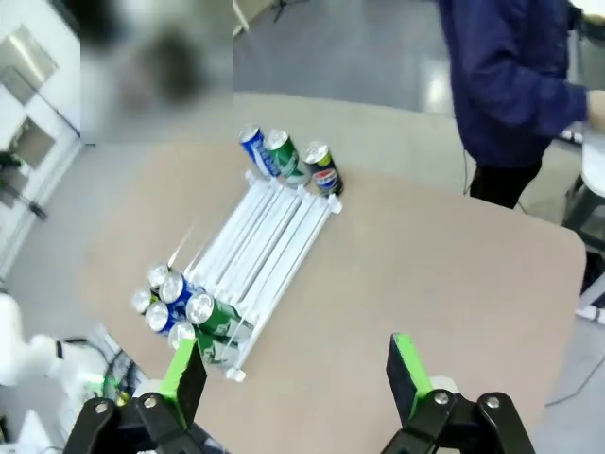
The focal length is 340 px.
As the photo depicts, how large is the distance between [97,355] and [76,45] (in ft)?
13.213

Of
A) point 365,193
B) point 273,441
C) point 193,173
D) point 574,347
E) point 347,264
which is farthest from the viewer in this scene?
point 574,347

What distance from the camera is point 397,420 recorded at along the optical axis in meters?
0.450

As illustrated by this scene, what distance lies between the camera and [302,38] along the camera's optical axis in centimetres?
274.0

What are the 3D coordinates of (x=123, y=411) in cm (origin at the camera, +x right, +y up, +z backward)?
(-5.7, -5.5, -8.8)

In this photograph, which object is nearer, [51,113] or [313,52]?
[313,52]

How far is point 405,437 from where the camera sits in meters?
0.080

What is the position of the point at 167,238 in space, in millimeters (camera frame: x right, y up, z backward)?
(-338, -7, -813)

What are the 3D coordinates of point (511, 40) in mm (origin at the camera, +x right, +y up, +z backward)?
(341, 321, -424)

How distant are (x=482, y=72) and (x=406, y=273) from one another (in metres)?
0.366

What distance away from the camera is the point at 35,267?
2840 millimetres

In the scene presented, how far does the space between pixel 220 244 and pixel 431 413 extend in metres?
0.675

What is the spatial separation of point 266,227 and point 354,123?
1.527 m

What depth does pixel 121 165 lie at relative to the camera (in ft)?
9.372

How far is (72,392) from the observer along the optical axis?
760 mm

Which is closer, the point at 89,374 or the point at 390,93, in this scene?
the point at 89,374

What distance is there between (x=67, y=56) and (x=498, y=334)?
4651mm

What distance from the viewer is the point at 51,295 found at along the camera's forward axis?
2477 millimetres

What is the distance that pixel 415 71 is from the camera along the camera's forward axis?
6.751 feet

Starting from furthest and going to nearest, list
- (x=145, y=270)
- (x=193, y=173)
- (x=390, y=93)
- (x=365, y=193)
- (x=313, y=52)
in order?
1. (x=313, y=52)
2. (x=390, y=93)
3. (x=193, y=173)
4. (x=145, y=270)
5. (x=365, y=193)

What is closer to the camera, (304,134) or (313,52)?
(304,134)

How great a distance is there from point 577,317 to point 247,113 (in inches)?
95.96

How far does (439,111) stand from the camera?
6.021ft
